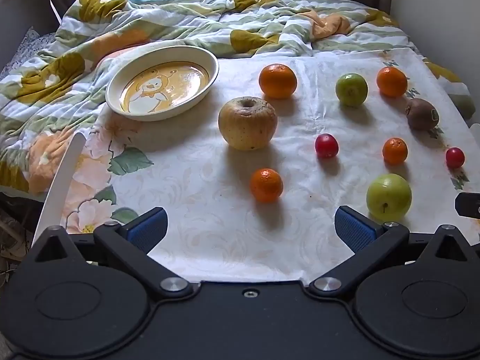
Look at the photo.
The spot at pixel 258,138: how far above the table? 3.4 cm
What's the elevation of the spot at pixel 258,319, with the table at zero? 19.8 cm
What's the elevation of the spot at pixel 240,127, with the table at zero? 4.6 cm
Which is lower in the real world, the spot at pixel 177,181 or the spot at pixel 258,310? the spot at pixel 177,181
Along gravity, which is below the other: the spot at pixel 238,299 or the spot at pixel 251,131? the spot at pixel 251,131
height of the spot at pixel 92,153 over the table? 0.0 cm
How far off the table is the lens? 26.1 cm
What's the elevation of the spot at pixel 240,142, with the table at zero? 2.6 cm
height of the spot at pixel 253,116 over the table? 5.5 cm
